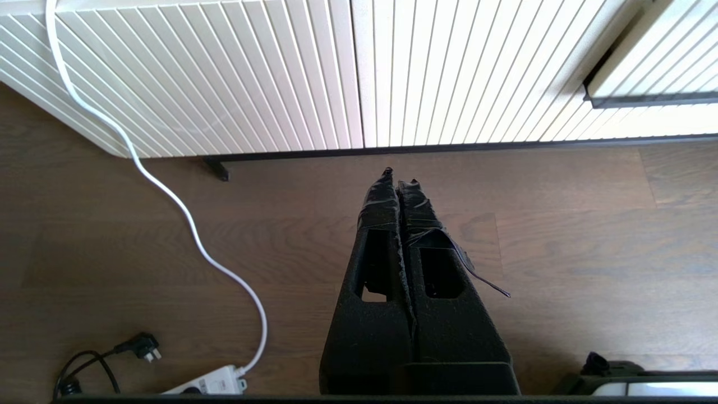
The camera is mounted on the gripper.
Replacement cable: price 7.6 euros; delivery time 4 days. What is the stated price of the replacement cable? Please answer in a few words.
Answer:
7.6 euros
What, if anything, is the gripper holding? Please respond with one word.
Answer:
Nothing
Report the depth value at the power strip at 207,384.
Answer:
Maybe 0.614 meters.
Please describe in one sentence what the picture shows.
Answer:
A black gripper with dark wrapping on its fingertips is seen above a brown wood-look floor, with white ribbed panels beyond it and a white power strip, its cable and a black plug at the lower left.
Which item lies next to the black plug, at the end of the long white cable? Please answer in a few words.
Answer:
A white power strip
